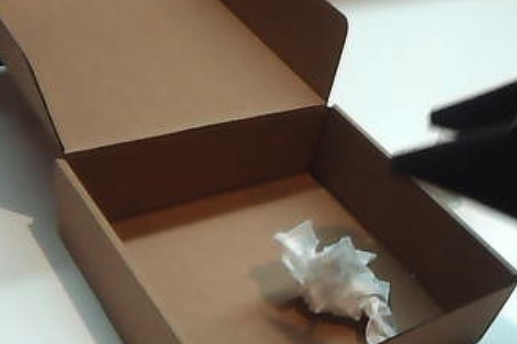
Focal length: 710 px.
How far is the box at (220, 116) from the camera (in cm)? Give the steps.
Actual size: about 22.2 cm
Edge pixels: (58, 214), (341, 44)
Size in the image = sqrt((341 - 58)^2 + (214 - 44)^2) = 330 px
Depth = focal length * actual size / size in the image = 710 * 22.2 / 330 = 47.8 cm
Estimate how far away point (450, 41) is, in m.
0.765
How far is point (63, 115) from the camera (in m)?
0.430
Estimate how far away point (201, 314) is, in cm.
41.9
